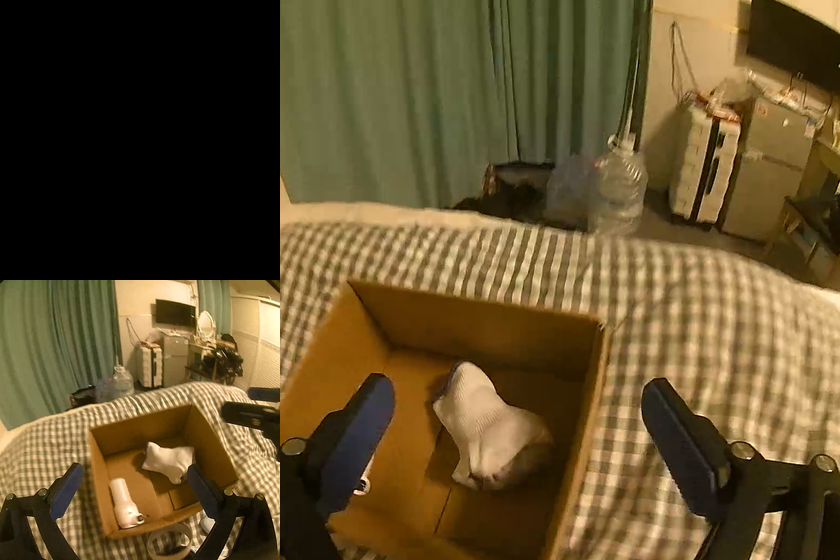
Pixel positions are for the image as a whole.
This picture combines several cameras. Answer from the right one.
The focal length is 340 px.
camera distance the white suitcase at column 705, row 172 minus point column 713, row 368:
51.3 inches
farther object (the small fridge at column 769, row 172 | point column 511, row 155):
point column 511, row 155
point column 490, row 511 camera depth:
8.9 inches
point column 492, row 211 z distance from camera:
70.1 inches
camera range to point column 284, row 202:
24.8 inches
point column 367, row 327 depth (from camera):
11.0 inches
